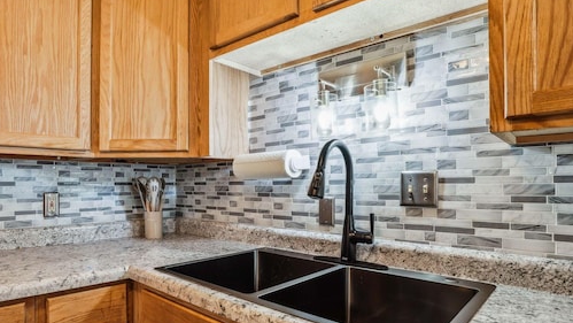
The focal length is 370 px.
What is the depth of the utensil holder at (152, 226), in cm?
189.4
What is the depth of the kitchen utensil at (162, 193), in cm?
194.0
